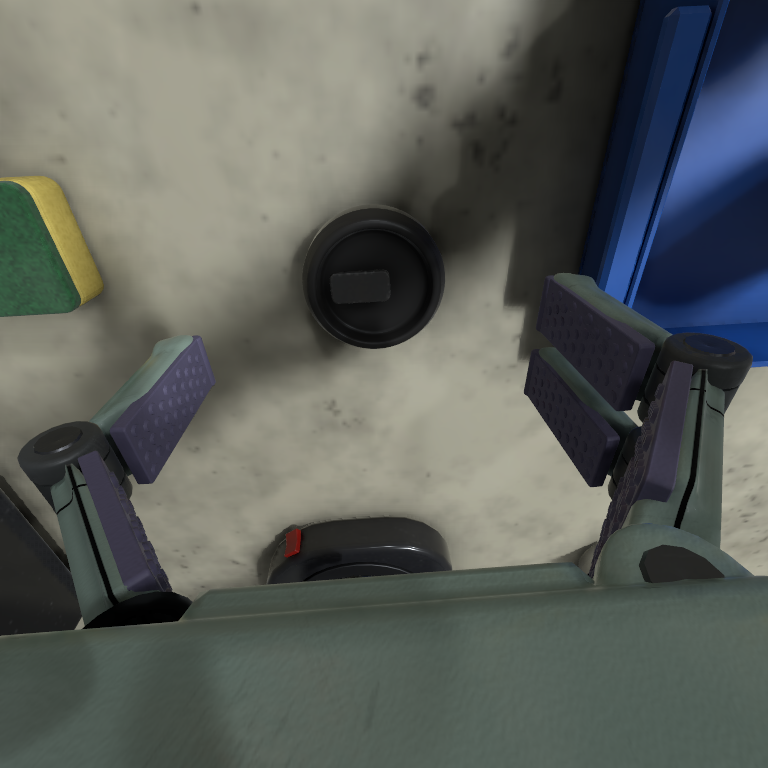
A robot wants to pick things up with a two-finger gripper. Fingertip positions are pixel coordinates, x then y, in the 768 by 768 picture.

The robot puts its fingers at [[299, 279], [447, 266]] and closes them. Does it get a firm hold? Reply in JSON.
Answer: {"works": true}

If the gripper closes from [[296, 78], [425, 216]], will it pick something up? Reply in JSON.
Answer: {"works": false, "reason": "finger_hits_object"}

